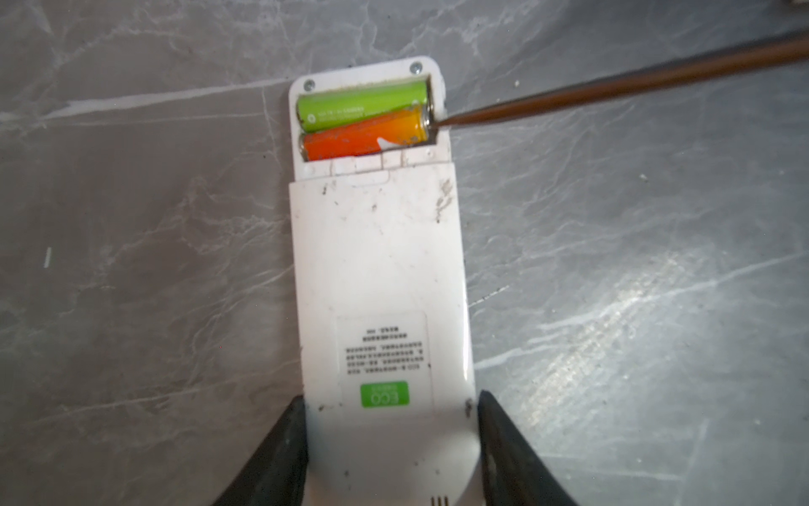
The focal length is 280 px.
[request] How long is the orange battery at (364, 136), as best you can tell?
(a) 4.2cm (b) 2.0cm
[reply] a
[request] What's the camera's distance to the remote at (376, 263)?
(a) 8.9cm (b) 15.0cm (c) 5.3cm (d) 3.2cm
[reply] a
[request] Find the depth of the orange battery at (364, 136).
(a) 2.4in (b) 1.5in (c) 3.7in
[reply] c
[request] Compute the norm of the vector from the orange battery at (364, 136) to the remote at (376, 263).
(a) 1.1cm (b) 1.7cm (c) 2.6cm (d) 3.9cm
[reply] d
